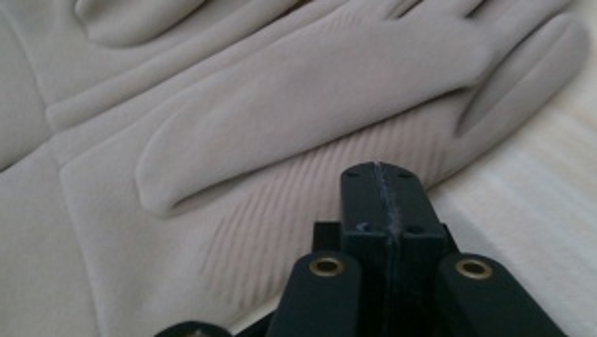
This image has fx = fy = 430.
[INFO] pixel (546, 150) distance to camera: 12.1 centimetres
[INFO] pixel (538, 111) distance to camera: 11.5 centimetres
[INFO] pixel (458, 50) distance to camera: 11.4 centimetres
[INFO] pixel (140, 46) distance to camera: 18.7 centimetres
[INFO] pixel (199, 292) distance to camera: 10.6 centimetres
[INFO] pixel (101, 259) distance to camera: 12.4 centimetres
